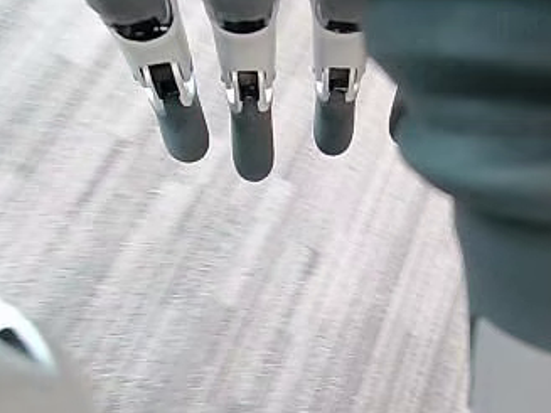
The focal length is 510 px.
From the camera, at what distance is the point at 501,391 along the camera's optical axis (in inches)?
2.77

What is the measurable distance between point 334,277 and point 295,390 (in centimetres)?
14.6

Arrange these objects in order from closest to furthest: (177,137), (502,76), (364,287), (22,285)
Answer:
(502,76) → (177,137) → (22,285) → (364,287)

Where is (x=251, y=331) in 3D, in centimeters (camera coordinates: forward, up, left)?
(57.0, -14.2, 2.7)

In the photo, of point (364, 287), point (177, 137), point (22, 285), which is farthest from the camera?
point (364, 287)

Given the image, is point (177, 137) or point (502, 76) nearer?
point (502, 76)

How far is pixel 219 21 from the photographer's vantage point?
12.8cm

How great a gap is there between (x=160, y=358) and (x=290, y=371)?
152mm

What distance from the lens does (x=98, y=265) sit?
52.0 centimetres

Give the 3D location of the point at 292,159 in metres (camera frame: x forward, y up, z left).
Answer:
(0.651, 0.060, -0.021)

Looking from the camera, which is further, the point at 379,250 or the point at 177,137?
the point at 379,250

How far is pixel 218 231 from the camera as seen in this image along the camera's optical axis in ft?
1.917

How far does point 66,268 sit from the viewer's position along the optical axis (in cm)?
50.6

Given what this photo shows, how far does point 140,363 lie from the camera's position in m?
0.512

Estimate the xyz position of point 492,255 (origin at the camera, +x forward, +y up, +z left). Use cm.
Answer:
(6.4, -0.6, -2.7)

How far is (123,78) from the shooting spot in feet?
1.909

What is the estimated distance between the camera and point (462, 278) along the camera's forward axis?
719 mm

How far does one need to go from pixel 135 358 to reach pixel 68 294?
0.094m

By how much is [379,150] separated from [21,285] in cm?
48.1

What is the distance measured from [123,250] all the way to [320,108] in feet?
1.361

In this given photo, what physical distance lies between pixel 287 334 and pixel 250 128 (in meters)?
0.453

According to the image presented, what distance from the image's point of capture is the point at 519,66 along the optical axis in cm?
5.4

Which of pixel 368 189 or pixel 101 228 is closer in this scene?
pixel 101 228
